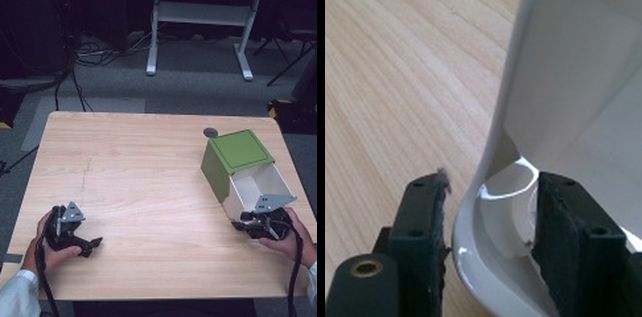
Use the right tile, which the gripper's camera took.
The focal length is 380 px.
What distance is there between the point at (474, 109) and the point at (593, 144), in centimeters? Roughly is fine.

5cm

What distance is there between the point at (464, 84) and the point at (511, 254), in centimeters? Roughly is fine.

9cm

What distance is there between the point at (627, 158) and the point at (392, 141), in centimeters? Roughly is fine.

10cm

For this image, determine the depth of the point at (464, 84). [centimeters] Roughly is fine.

18cm

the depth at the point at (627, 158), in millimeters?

168mm

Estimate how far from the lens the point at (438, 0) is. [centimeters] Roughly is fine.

20cm

